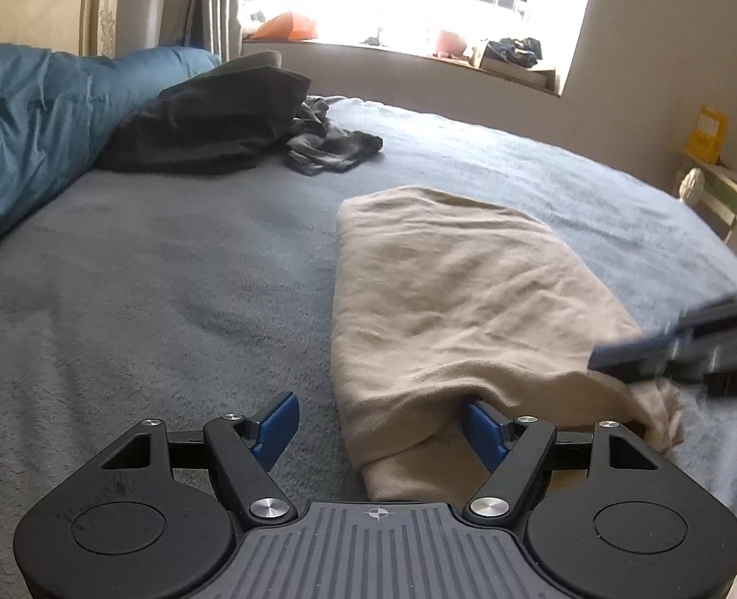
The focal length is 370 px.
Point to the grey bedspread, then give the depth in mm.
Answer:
(155,283), 252 mm

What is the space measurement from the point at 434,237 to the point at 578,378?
0.490 feet

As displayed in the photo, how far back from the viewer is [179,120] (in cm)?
43.3

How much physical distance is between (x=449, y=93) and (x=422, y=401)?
1.53 meters

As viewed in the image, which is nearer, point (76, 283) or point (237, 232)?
point (76, 283)

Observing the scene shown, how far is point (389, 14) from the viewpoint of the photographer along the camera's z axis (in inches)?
66.23

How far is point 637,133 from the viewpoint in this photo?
1245 mm

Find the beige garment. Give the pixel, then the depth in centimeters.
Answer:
(457, 304), 22.1 centimeters

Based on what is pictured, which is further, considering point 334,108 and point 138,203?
point 334,108

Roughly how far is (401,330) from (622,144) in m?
1.74

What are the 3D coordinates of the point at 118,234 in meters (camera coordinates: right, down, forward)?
(-0.237, -0.064, 0.293)

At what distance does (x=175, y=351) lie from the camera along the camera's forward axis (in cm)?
20.9

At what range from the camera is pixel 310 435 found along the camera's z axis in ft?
0.59

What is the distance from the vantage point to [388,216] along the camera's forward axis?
0.27 metres

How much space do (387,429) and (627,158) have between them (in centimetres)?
182.2

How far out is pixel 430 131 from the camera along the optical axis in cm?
68.3

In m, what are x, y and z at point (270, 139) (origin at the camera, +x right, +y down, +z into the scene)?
(-0.132, -0.215, 0.456)

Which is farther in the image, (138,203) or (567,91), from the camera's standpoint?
(567,91)

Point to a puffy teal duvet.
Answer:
[46,134]

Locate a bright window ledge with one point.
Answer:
(428, 51)

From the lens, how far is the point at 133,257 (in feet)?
0.89
